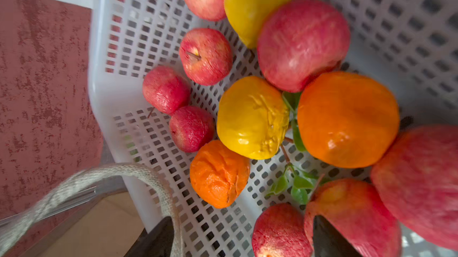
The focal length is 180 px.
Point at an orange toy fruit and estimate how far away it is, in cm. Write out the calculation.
Pixel: (348, 109)
Edge pixels: (335, 165), (359, 75)
Size in pixels = sqrt((359 - 335)**2 + (165 - 75)**2) = 93 px
Real size ~ 5.4 cm
Distance = focal length * real size / size in pixels = 180 * 5.4 / 93 = 10.5 cm
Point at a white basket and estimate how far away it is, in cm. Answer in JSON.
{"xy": [424, 18], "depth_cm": 7.3}
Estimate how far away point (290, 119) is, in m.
0.15
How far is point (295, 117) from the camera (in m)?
0.14
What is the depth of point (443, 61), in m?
0.08
